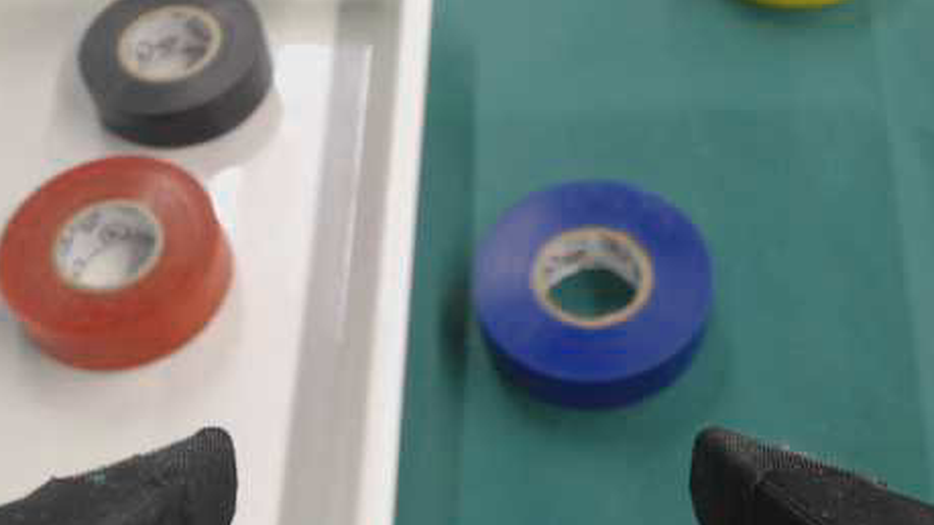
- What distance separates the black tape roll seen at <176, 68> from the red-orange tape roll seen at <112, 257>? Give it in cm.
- Estimated: 8.7 cm.
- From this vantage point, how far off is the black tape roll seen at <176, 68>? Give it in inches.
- Roughly 19.0 in from the viewpoint.
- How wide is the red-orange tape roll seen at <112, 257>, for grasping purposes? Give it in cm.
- Close to 7.1 cm.
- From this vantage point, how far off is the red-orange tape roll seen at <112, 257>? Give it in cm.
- 44.1 cm or so.
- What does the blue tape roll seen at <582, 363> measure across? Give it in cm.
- It's about 7.3 cm across.
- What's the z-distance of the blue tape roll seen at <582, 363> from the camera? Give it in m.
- That's 0.392 m.
